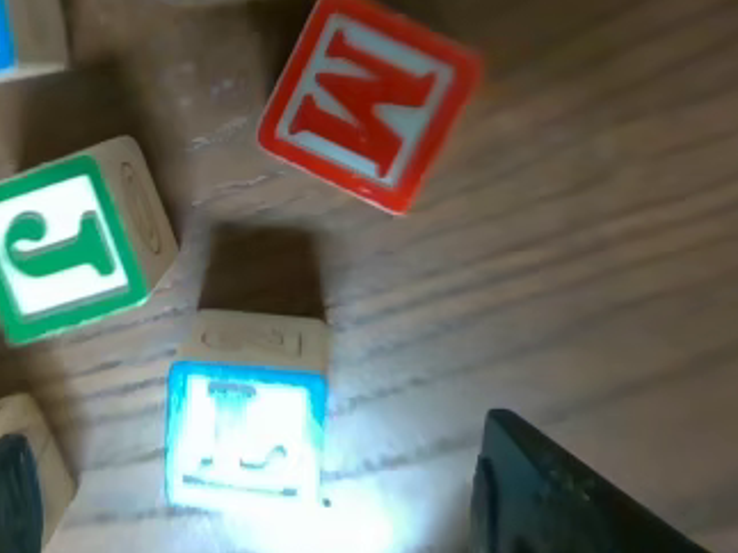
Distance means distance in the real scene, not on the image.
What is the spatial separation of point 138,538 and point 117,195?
94mm

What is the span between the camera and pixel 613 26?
155 millimetres

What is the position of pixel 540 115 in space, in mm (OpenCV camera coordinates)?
(35, -34, 159)

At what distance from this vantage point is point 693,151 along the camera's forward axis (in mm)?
163

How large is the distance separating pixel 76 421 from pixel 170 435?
0.045 metres

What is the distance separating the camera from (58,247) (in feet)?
0.423

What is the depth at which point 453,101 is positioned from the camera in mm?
126

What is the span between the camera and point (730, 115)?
0.162 metres

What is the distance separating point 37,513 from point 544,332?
11.6 centimetres

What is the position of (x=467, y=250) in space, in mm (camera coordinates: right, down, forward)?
(20, -6, 166)

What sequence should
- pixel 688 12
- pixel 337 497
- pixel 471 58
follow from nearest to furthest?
pixel 471 58
pixel 688 12
pixel 337 497

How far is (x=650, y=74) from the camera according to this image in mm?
158

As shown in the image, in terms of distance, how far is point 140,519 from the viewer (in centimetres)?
17.9

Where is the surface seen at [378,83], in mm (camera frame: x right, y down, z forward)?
(1, -33, 125)

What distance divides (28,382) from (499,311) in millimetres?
110

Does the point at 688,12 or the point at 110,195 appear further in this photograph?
the point at 688,12

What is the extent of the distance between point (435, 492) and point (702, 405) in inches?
2.41

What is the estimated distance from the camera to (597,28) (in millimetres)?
155

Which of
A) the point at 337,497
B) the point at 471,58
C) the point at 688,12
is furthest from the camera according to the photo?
the point at 337,497

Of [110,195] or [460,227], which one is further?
[460,227]

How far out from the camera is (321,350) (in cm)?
15.0

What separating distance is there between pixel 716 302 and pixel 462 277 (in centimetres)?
5.3

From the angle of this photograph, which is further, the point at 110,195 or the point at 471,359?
the point at 471,359
